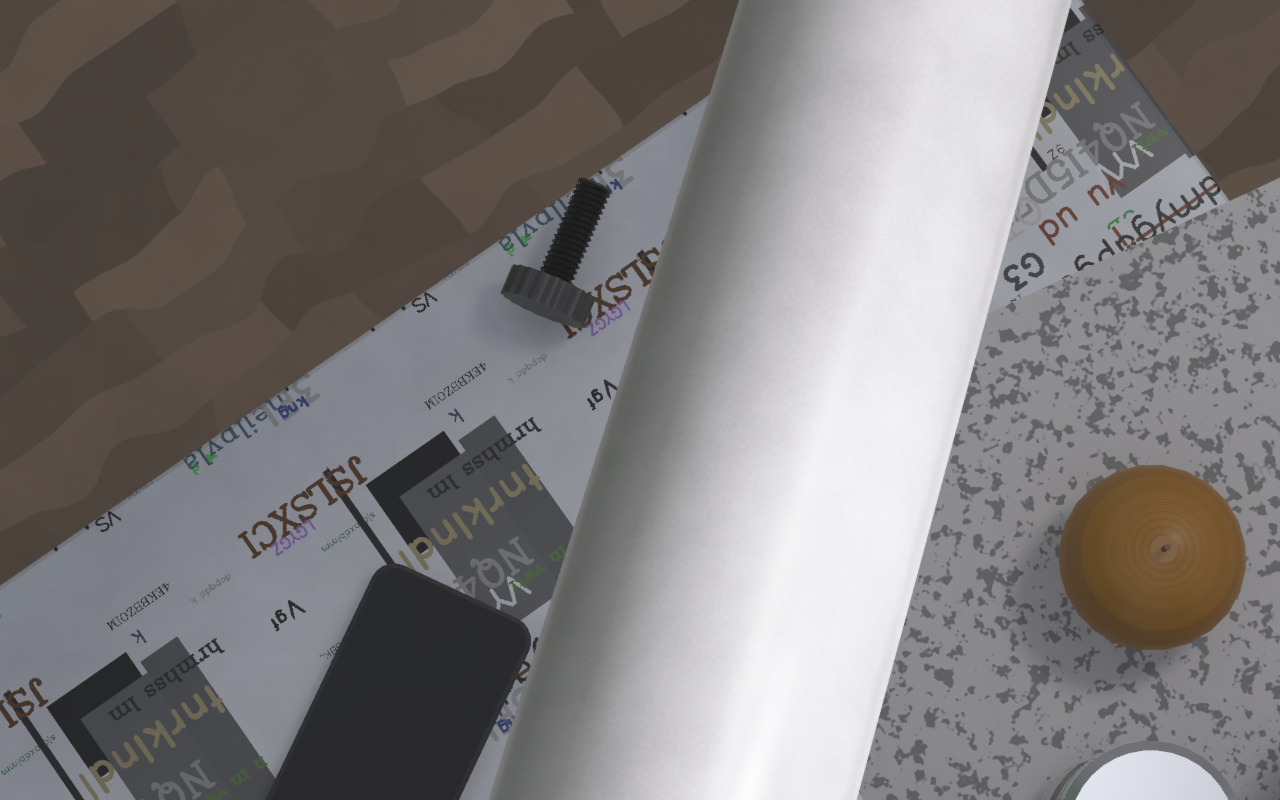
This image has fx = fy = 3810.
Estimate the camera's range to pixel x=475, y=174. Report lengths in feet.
8 ft.
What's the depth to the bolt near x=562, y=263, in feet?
5 ft.
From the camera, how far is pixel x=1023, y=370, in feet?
5 ft.
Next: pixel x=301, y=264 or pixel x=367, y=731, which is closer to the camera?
Pixel x=367, y=731.
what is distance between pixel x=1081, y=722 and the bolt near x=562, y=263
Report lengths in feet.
1 ft.
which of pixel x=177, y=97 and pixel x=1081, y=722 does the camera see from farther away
Pixel x=177, y=97.
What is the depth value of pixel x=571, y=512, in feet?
5 ft.
